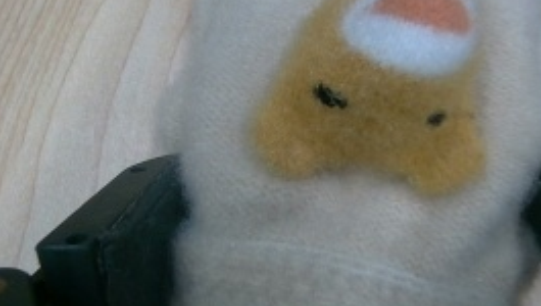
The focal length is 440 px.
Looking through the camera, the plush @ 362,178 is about 0.08 m away.
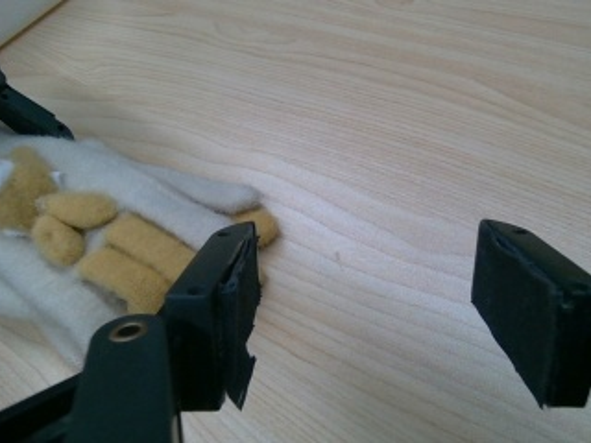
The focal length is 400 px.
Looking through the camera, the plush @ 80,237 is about 0.18 m away.
